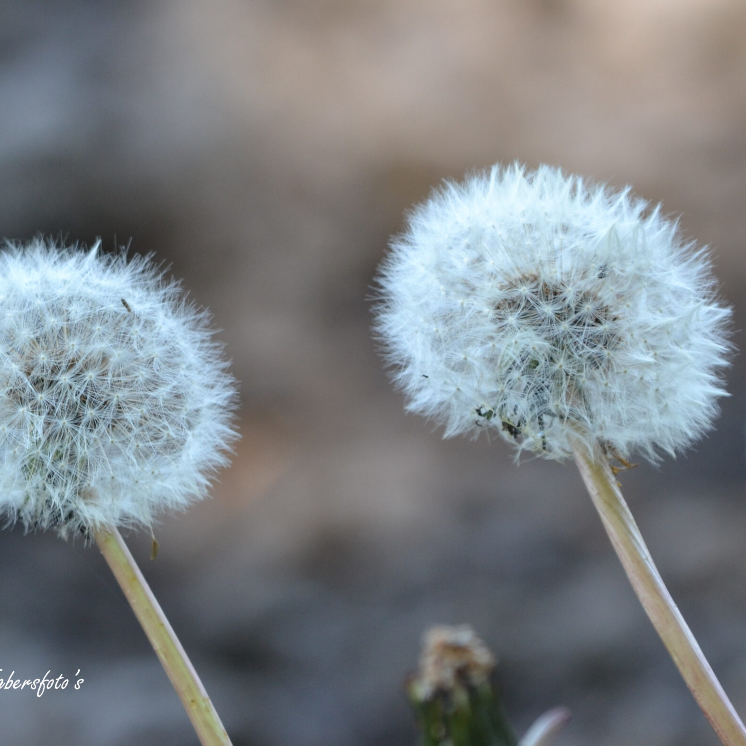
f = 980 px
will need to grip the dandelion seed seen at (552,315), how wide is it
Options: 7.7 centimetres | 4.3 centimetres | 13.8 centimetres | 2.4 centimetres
4.3 centimetres
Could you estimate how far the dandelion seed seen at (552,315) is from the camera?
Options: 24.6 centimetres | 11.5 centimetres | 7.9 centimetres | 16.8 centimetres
11.5 centimetres
